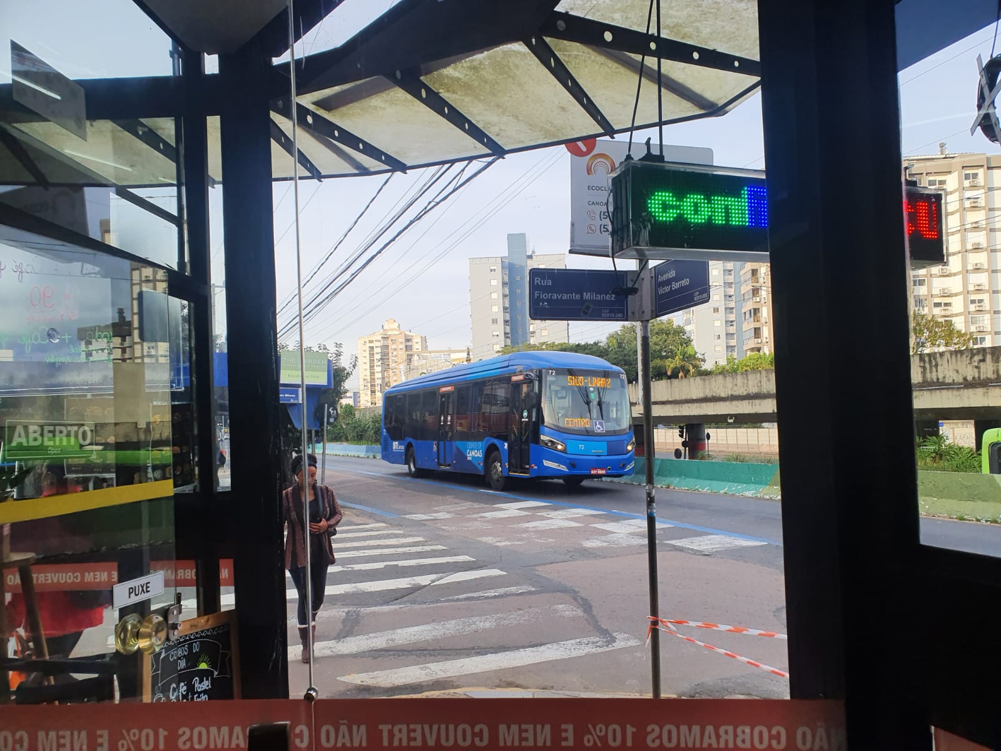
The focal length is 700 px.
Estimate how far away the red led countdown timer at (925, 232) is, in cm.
210.0
